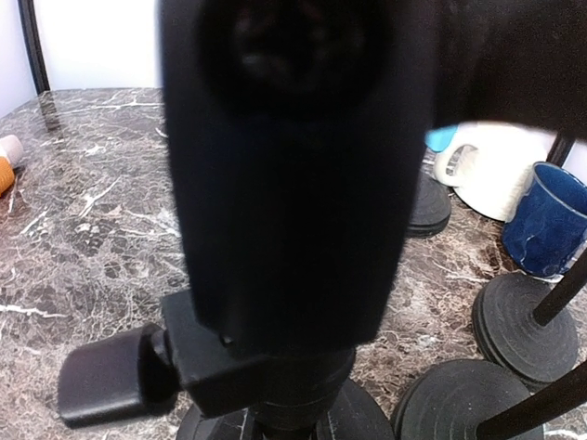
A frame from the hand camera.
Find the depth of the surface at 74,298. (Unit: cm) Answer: 19.9 centimeters
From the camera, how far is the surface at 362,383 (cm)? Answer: 17.7 centimeters
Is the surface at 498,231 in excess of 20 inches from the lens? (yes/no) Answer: No
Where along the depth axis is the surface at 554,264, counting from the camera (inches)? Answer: 9.0 inches
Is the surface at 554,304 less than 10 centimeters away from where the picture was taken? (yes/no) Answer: No
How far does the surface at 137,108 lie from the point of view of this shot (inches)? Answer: 18.3 inches
